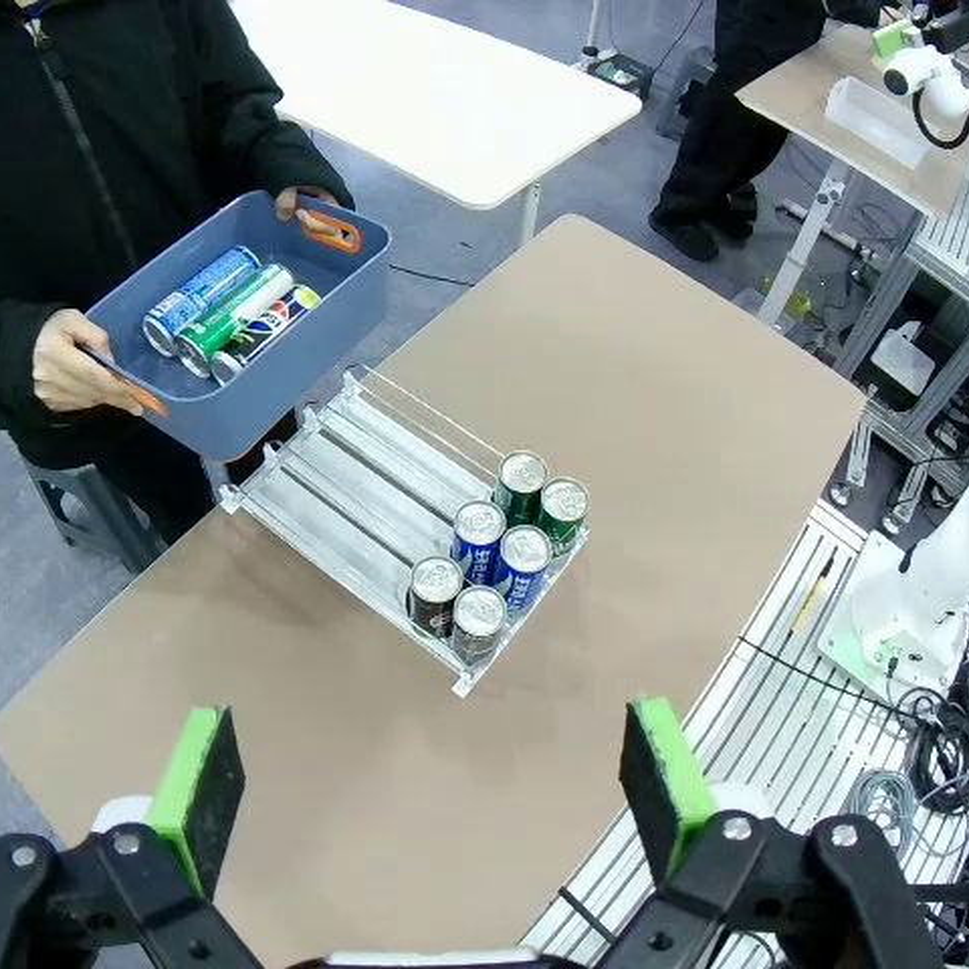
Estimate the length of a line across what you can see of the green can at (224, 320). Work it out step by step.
True span: about 13.6 cm
Endpoints: (184, 364), (276, 265)
Apparent span = sqrt((276 - 184)^2 + (364 - 265)^2) = 135 px
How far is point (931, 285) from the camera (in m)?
1.960
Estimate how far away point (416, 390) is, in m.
0.974
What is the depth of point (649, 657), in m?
0.799
